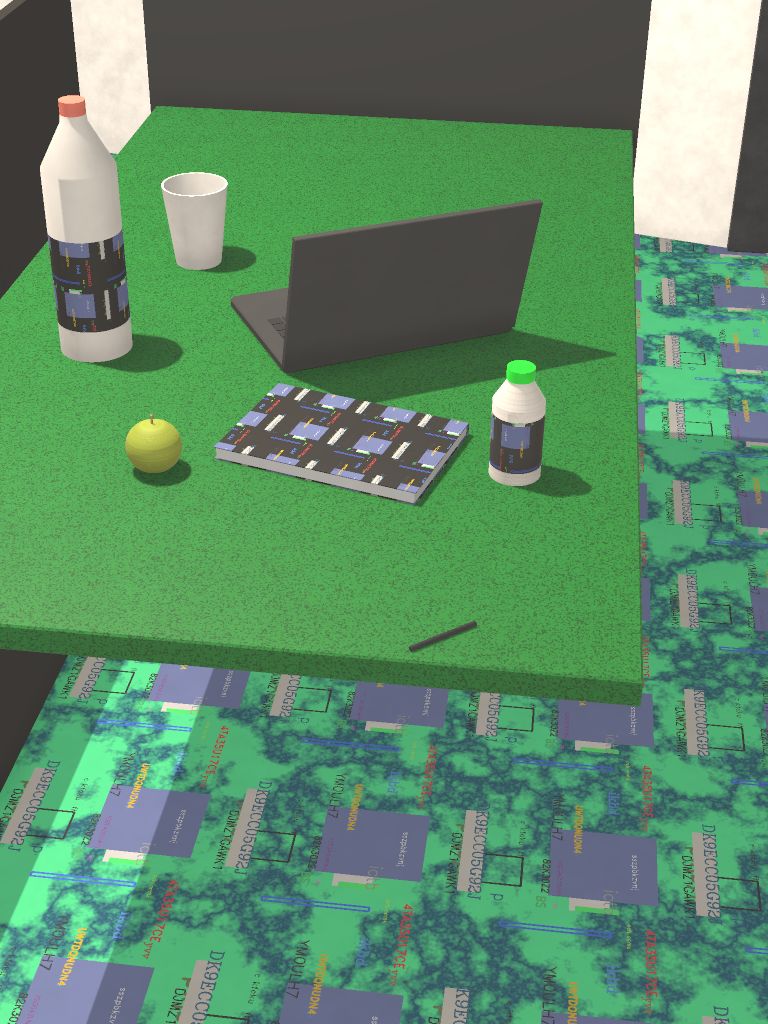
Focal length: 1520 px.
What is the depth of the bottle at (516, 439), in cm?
164.2
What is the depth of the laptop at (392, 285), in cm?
195.1
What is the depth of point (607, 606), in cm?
144.6
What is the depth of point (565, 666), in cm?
136.9
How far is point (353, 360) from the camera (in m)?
1.867
